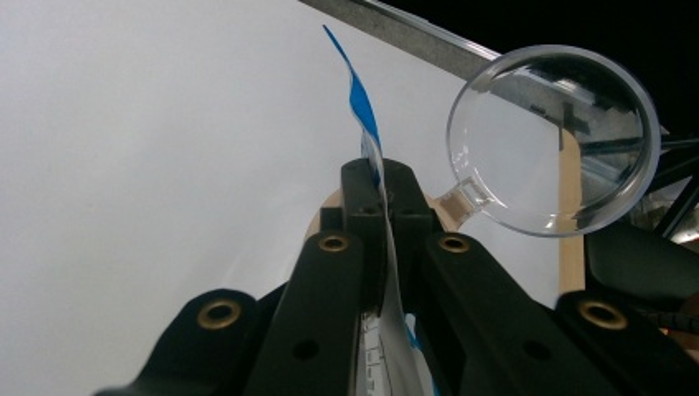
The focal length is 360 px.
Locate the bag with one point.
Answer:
(363, 124)

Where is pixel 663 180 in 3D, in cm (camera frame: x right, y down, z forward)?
(110.3, -6.1, 124.7)

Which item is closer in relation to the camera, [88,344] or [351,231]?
[351,231]

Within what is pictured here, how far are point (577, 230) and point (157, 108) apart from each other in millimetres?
280

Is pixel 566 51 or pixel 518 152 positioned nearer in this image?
pixel 566 51

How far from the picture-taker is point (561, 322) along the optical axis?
62 millimetres

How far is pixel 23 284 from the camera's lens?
200 millimetres

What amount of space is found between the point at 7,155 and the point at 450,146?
271 mm

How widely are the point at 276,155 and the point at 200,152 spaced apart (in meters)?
0.06

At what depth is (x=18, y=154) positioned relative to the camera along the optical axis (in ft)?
0.75

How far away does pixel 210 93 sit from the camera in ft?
0.94

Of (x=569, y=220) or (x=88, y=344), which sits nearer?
(x=569, y=220)

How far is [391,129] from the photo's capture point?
32.4 centimetres

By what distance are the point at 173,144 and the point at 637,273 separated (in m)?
0.45

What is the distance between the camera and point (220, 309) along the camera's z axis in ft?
0.20

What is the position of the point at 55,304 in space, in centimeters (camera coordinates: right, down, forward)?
(-16.5, 6.0, 20.0)

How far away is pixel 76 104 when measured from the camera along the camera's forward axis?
25.2 cm

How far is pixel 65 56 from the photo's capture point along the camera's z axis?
10.44 inches
